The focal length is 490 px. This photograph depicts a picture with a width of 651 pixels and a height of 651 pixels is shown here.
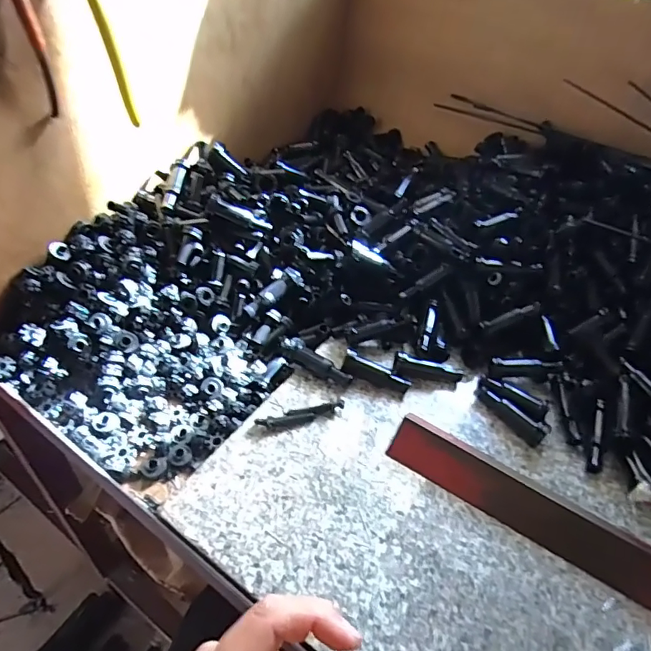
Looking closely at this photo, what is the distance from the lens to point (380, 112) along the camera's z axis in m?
0.75

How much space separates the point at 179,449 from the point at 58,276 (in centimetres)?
19.6

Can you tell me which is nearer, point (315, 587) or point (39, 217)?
point (315, 587)

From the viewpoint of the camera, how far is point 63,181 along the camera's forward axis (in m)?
0.45

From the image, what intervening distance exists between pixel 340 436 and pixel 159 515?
155mm

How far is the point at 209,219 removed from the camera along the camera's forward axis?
511 millimetres

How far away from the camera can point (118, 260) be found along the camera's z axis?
470 millimetres

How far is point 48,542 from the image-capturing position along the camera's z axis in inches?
43.16

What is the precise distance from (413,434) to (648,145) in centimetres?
44.6

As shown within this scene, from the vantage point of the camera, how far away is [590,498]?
1.349 feet

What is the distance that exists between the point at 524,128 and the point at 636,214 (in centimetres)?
18.0

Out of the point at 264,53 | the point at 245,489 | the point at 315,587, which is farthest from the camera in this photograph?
the point at 264,53

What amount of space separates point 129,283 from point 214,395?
0.443 ft

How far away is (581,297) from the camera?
517mm

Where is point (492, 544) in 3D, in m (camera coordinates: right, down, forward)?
(0.127, 0.166, 0.373)

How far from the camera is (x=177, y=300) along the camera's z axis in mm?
484

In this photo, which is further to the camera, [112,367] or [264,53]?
[264,53]

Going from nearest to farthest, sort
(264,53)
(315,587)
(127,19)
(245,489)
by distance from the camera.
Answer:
1. (315,587)
2. (245,489)
3. (127,19)
4. (264,53)

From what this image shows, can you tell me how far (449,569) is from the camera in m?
0.36

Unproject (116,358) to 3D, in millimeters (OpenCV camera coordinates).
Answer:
(-188, 30, 441)

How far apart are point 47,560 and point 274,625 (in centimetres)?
112.0

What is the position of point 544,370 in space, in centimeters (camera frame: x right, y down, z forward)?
(21.1, 4.3, 47.6)
